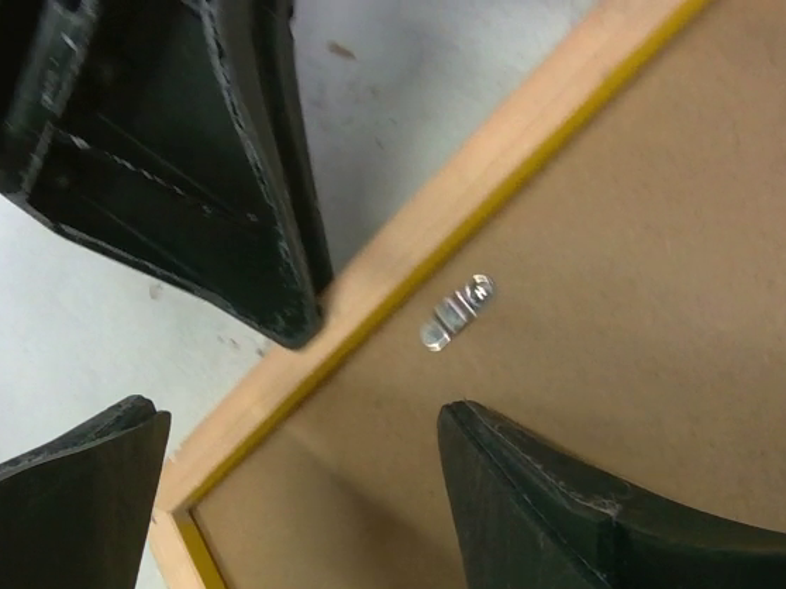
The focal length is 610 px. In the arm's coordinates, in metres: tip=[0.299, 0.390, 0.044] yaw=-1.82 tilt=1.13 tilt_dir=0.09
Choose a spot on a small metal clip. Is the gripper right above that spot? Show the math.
Small metal clip: pixel (457, 309)
Spot straight below the gripper: (354, 414)
Gap right in the image ~ 0.031 m
Gap up in the image ~ 0.025 m
Image right, in the arm's axes = (cos(yaw), sin(yaw)) = (cos(-1.82), sin(-1.82)) = (-0.247, -0.969)
Image up, in the arm's axes = (-sin(yaw), cos(yaw)) = (0.969, -0.247)
Move = gap right * image right + gap up * image up = 0.031 * (-0.247, -0.969) + 0.025 * (0.969, -0.247) = (0.017, -0.036) m
New position = tip + move = (0.299, 0.390) + (0.017, -0.036) = (0.316, 0.354) m
Length of the move = sqrt(0.017**2 + (-0.036)**2) = 0.040 m
Lined up (within 0.02 m)? 0.040 >= 0.02, so no
